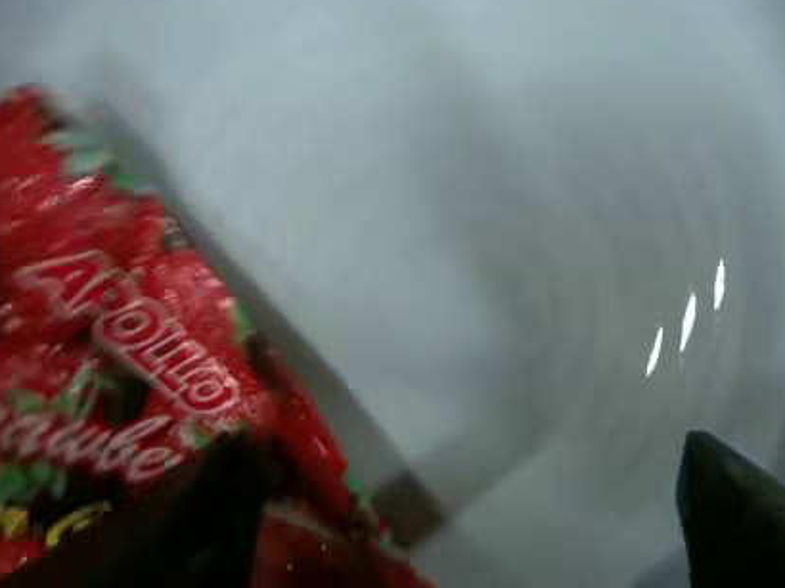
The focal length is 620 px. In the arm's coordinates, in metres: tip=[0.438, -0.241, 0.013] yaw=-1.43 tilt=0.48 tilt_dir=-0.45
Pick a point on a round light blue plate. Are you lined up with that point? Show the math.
Round light blue plate: pixel (527, 186)
Spot straight below the gripper: (438, 427)
Gap right in the picture ≈ 0.016 m
Gap up in the picture ≈ 0.043 m
Picture right, in the arm's axes = (cos(yaw), sin(yaw)) = (cos(-1.43), sin(-1.43)) = (0.140, -0.990)
Picture up, in the arm's axes = (-sin(yaw), cos(yaw)) = (0.990, 0.140)
Move = gap right × picture right + gap up × picture up = 0.016 × (0.140, -0.990) + 0.043 × (0.990, 0.140) = (0.045, -0.010) m
Target = tip + move = (0.438, -0.241) + (0.045, -0.010) = (0.483, -0.251) m
Distance to move = √(0.045² + (-0.010)²) = 0.046 m
Lined up (within 0.02 m)? 0.046 ≥ 0.02, so no
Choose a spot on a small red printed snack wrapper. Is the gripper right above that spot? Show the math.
Small red printed snack wrapper: pixel (50, 330)
Spot straight below the gripper: (438, 427)
Gap right in the picture ≈ -0.058 m
Gap up in the picture ≈ 0.021 m
Picture right, in the arm's axes = (cos(yaw), sin(yaw)) = (cos(-1.43), sin(-1.43)) = (0.140, -0.990)
Picture up, in the arm's axes = (-sin(yaw), cos(yaw)) = (0.990, 0.140)
Move = gap right × picture right + gap up × picture up = -0.058 × (0.140, -0.990) + 0.021 × (0.990, 0.140) = (0.013, 0.060) m
Target = tip + move = (0.438, -0.241) + (0.013, 0.060) = (0.451, -0.181) m
Distance to move = √(0.013² + 0.060²) = 0.061 m
Lined up (within 0.02 m)? 0.061 ≥ 0.02, so no
